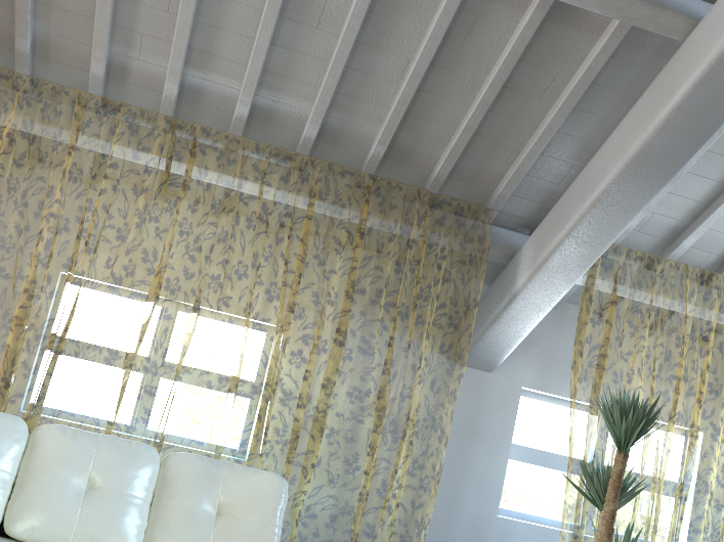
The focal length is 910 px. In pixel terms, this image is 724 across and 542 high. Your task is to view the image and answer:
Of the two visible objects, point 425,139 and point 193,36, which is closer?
point 193,36

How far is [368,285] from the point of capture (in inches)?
452

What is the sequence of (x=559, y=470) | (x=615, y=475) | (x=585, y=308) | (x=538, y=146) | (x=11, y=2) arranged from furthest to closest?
(x=585, y=308)
(x=559, y=470)
(x=538, y=146)
(x=11, y=2)
(x=615, y=475)

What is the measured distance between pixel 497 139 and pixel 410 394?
5.97 metres

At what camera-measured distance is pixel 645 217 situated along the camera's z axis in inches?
231

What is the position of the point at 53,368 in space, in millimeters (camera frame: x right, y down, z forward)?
(-5033, 1597, 14788)

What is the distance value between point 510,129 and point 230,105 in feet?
5.47

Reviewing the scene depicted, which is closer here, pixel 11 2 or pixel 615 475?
pixel 615 475

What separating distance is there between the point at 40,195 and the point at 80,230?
3.81 m

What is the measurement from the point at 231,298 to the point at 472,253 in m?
3.06

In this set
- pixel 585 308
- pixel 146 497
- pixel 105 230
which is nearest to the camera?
pixel 146 497

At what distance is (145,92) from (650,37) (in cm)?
287

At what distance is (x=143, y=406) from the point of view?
1074 centimetres

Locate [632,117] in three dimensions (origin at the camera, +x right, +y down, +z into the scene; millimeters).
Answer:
(1400, -798, 4712)

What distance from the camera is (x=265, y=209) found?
1145cm

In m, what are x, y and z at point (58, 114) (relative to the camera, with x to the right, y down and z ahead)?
(-3.77, -1.95, 11.24)

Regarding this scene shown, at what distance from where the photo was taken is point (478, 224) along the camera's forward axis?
11.7 metres

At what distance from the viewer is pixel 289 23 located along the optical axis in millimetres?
4879

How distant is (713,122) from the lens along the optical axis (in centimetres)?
440

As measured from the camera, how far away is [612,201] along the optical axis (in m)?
4.93

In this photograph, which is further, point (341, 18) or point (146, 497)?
point (341, 18)

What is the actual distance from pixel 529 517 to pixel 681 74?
3570 mm

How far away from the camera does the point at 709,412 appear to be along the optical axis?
1220 centimetres
